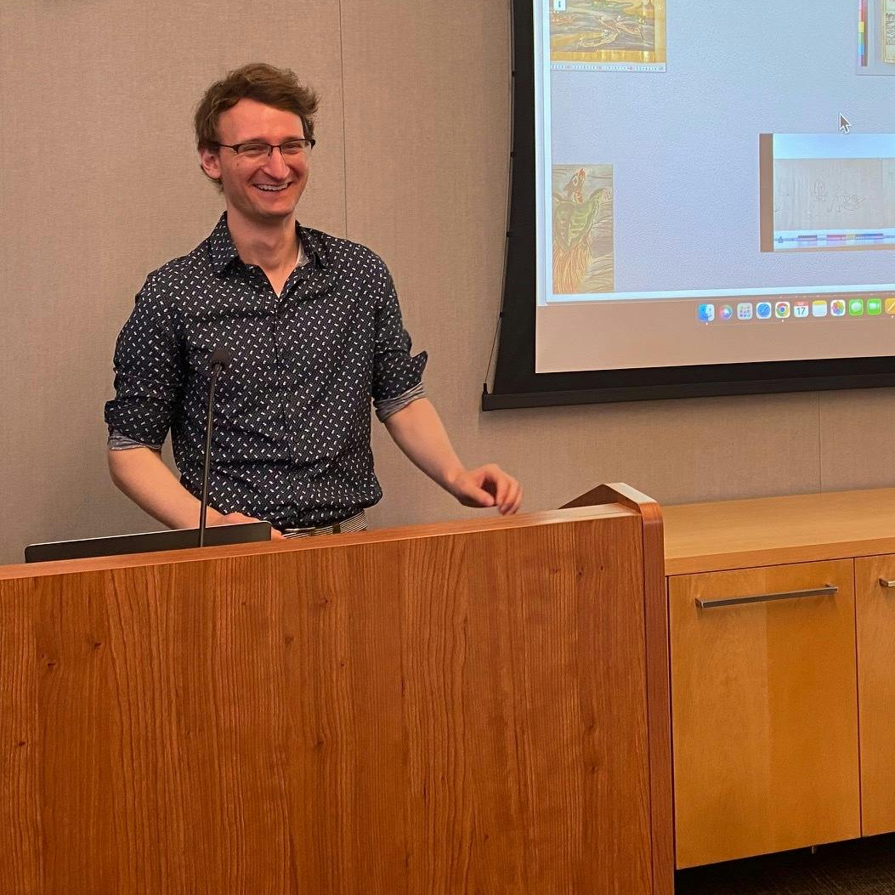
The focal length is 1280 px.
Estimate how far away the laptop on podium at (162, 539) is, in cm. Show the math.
Opposite edges: (25, 553), (271, 529)
Physical span ≈ 28.7 cm
Apparent span = √((271 - 25)² + (553 - 529)²) = 247 px
Distance = focal length · physical span / apparent span = 1280 · 28.7 / 247 = 148.7 cm
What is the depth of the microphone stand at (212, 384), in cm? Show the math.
Opposite edges: (225, 349), (198, 546)
Physical span ≈ 22.4 cm
Apparent span = √((225 - 198)² + (546 - 349)²) = 199 px
Distance = focal length · physical span / apparent span = 1280 · 22.4 / 199 = 144.1 cm
